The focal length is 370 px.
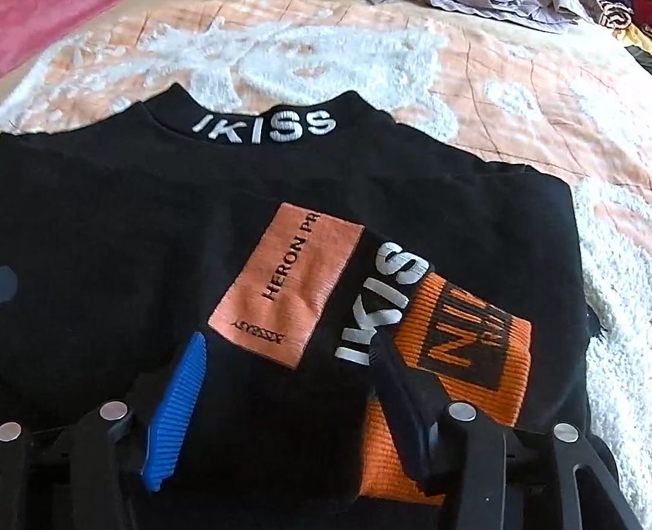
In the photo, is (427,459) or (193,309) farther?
(193,309)

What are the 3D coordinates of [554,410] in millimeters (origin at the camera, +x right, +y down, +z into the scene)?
(95, 60, 123)

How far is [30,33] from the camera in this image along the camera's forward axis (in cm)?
42.6

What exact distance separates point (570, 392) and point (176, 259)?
181 mm

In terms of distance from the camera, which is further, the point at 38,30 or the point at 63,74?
the point at 38,30

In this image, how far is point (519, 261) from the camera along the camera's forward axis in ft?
0.534

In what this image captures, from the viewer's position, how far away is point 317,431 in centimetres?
12.0

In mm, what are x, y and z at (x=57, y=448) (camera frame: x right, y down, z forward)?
(-59, 43, 60)

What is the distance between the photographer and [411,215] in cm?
18.0

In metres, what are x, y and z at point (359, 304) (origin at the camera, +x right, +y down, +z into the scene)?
(0.013, 0.015, 0.146)

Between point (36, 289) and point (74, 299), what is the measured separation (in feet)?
0.082

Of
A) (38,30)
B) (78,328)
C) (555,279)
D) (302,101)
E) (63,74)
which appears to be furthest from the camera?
(38,30)

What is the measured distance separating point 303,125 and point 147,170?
0.328ft

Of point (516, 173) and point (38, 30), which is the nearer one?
point (516, 173)

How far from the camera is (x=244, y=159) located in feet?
0.670

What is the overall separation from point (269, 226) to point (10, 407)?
149 mm

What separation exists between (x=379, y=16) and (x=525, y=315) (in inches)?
16.85

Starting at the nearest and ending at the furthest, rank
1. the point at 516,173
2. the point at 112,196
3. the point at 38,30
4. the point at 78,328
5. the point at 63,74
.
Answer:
1. the point at 78,328
2. the point at 112,196
3. the point at 516,173
4. the point at 63,74
5. the point at 38,30

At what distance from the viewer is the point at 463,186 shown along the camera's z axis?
0.619 feet

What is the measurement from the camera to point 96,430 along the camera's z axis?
6.3cm

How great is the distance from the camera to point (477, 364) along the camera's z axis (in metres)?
0.122

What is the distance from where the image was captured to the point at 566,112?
28.8 centimetres

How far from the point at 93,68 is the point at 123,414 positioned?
0.433 metres
